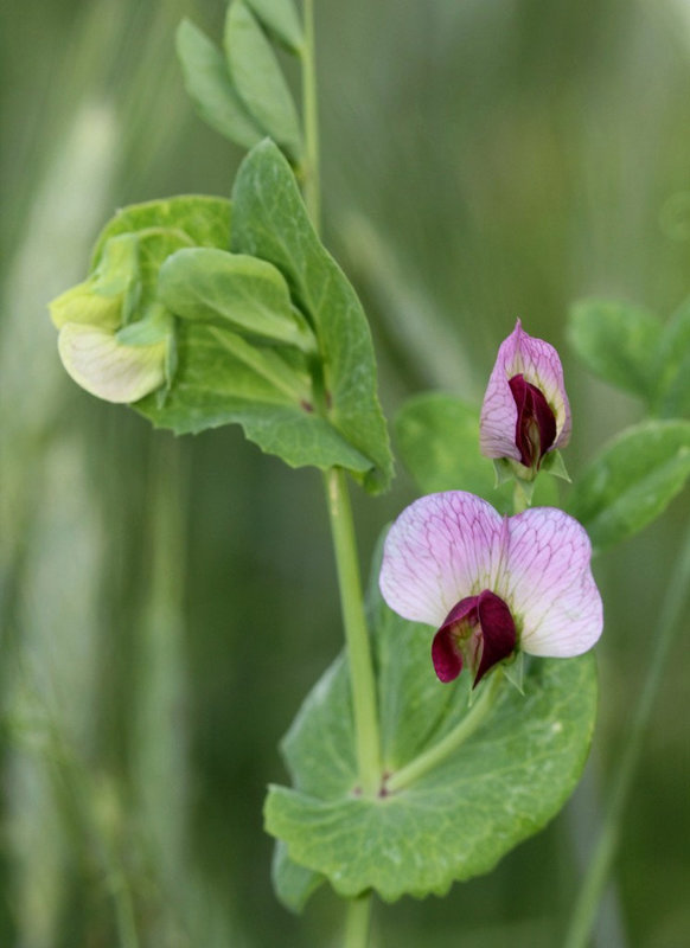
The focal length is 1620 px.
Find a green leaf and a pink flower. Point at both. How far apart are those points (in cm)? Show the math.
Green leaf: at (317, 298), depth ≈ 17.7 cm
Pink flower: at (491, 581), depth ≈ 16.0 cm
Difference in the image plane ≈ 3.4 cm
Depth difference = 17.7 - 16.0 = 1.7 cm
Distance = √(difference in the image plane² + depth difference²) = √(3.4² + 1.7²) = 3.8 cm
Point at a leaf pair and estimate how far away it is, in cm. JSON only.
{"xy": [439, 799], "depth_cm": 18.6}
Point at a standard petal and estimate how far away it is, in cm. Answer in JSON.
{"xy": [550, 583], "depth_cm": 15.6}
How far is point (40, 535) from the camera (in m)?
0.267
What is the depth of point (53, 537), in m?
0.268
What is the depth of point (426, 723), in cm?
19.3
